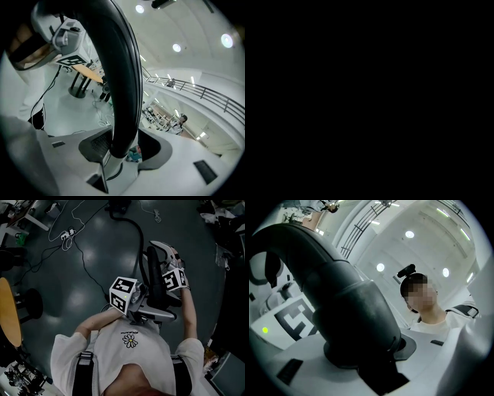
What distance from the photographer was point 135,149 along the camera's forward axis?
3.212 ft

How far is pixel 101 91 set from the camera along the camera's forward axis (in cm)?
315.4

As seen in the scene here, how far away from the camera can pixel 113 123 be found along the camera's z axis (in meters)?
1.749

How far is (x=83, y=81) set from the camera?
1319mm

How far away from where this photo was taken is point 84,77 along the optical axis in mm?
1293

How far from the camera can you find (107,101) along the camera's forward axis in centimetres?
267.7

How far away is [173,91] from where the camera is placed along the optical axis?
2.727 meters

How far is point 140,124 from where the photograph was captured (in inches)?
130.85

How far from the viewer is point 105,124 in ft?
4.808
